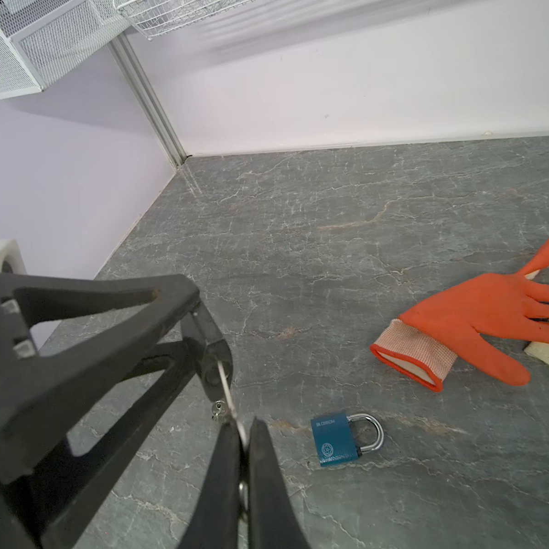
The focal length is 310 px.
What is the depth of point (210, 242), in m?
0.542
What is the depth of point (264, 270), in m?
0.456
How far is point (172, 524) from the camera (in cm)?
30.0
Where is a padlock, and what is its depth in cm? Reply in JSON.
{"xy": [337, 449], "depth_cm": 27.7}
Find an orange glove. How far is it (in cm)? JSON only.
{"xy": [496, 305], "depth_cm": 28.6}
